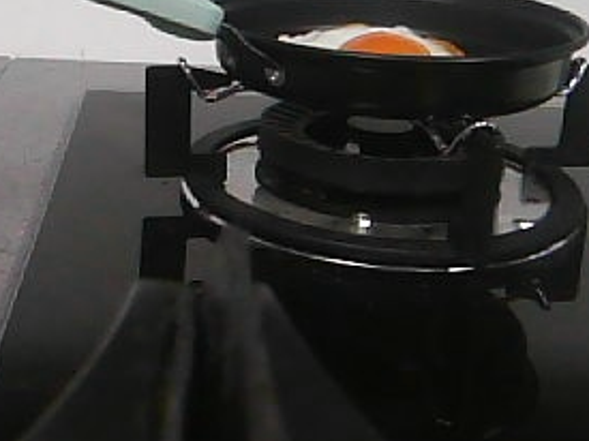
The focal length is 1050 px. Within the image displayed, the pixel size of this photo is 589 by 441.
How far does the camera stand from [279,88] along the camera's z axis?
16.04 inches

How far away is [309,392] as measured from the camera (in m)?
0.097

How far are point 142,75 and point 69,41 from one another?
66 millimetres

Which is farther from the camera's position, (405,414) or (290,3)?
(290,3)

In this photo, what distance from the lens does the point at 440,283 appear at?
0.408 meters

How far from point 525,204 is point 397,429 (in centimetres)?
18.5

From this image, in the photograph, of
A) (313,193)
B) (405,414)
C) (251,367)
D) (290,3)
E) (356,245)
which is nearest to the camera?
(251,367)

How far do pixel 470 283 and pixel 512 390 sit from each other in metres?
0.076

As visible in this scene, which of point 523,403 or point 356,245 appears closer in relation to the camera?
point 523,403

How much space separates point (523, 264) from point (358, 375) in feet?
0.377

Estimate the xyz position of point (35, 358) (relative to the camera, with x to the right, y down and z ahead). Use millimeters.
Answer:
(-83, 44, 336)

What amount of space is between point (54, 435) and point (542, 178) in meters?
0.437

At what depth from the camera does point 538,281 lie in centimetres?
41.8

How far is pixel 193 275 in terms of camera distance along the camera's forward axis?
0.405 meters

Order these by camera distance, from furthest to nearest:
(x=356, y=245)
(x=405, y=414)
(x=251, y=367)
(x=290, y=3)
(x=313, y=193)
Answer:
1. (x=290, y=3)
2. (x=313, y=193)
3. (x=356, y=245)
4. (x=405, y=414)
5. (x=251, y=367)

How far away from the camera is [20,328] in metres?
0.355

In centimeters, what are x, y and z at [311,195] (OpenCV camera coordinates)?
(0.7, -1.0, 44.2)

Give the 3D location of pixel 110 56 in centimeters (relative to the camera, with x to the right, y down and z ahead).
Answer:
(-13.0, -11.6, 73.0)

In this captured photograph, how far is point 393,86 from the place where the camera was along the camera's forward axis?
384 millimetres

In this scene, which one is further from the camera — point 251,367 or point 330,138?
point 330,138

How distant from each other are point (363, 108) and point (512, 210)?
0.337 feet

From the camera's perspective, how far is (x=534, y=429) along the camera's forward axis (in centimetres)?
32.0

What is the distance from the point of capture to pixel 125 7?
0.354 meters
